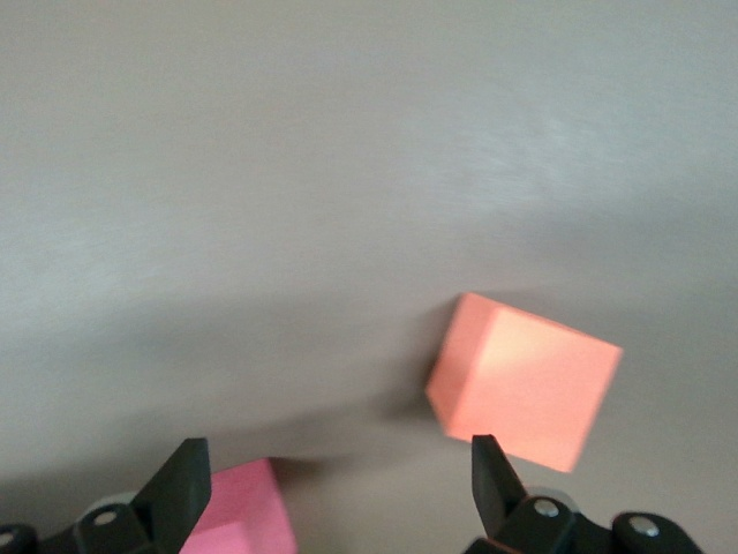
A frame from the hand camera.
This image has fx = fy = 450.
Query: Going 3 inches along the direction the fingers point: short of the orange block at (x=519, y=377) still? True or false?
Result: False.
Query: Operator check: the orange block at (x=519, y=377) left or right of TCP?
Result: Right.
